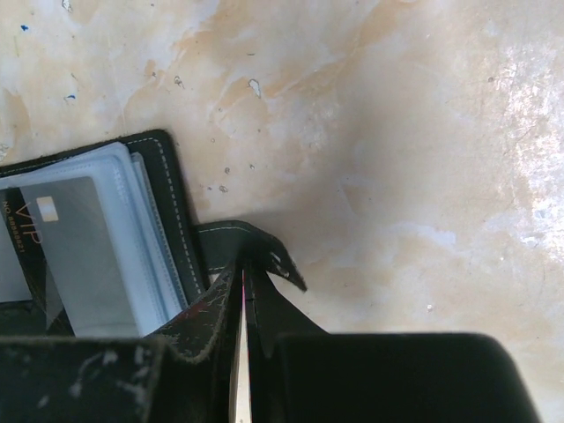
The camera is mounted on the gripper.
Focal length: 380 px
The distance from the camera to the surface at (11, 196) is 17.0cm.
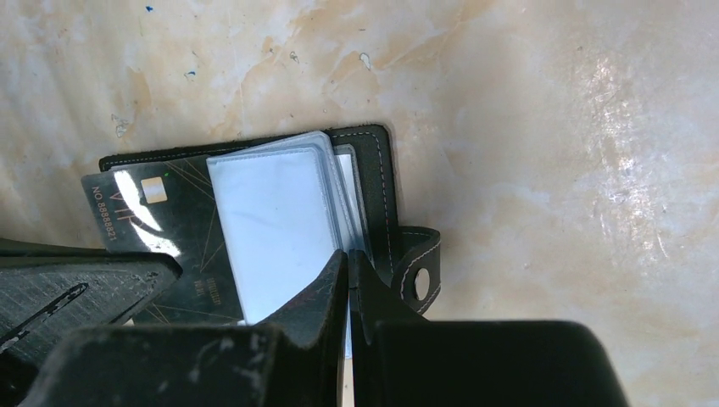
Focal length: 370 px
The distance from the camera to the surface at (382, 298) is 9.3cm.
